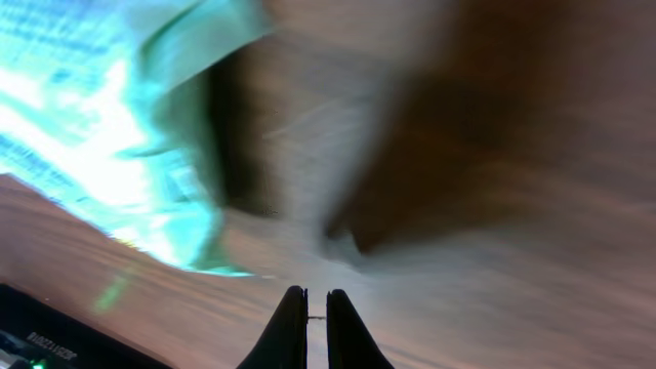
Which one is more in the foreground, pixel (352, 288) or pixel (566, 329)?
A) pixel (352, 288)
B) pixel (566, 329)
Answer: B
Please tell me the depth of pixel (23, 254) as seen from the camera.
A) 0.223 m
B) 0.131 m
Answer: A
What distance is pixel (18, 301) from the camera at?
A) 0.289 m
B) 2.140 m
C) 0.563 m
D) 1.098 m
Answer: A
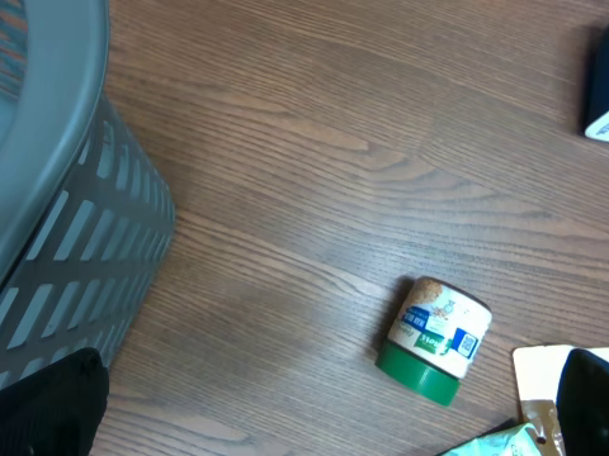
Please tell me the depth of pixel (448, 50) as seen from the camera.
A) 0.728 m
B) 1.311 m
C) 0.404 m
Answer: C
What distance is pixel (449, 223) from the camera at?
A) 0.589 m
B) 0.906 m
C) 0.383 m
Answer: C
